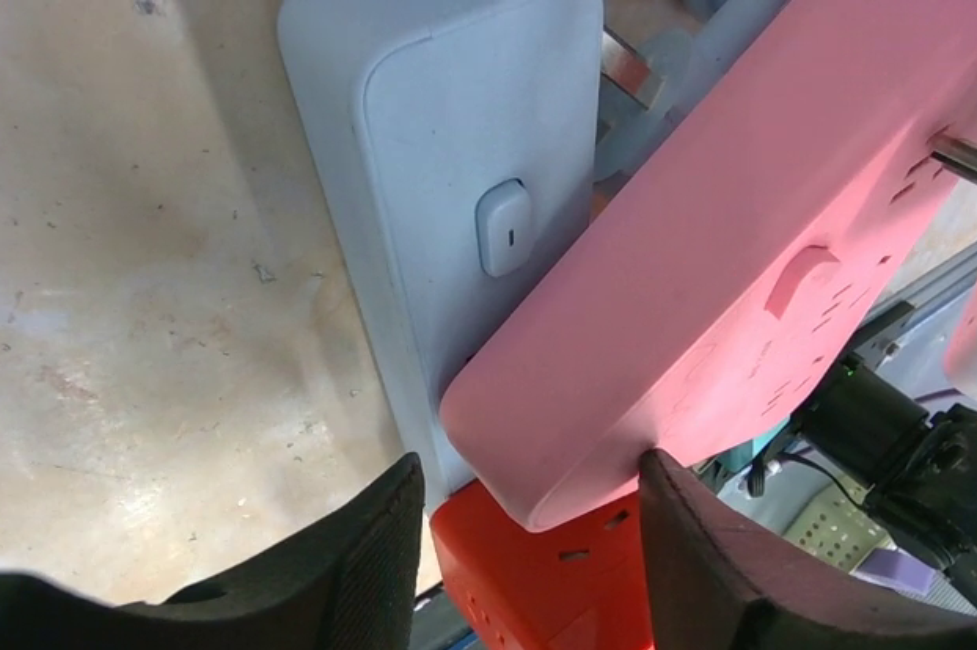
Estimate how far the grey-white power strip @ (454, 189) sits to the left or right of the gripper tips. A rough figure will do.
Left: 12 millimeters

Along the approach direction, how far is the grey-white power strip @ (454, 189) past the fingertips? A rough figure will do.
8 millimeters

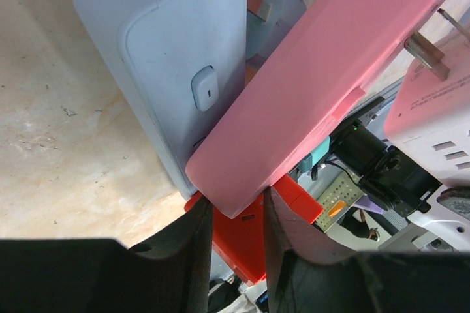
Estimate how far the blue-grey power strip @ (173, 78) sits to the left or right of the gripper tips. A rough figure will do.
Left: 20 millimeters

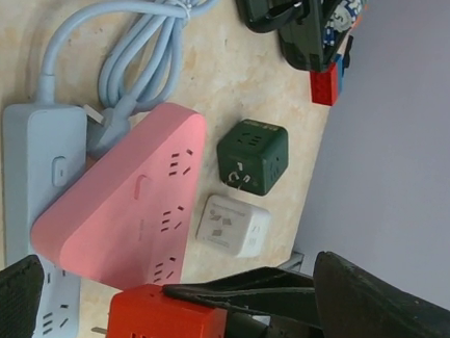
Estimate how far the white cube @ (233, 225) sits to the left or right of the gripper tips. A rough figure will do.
Right: 54 millimeters

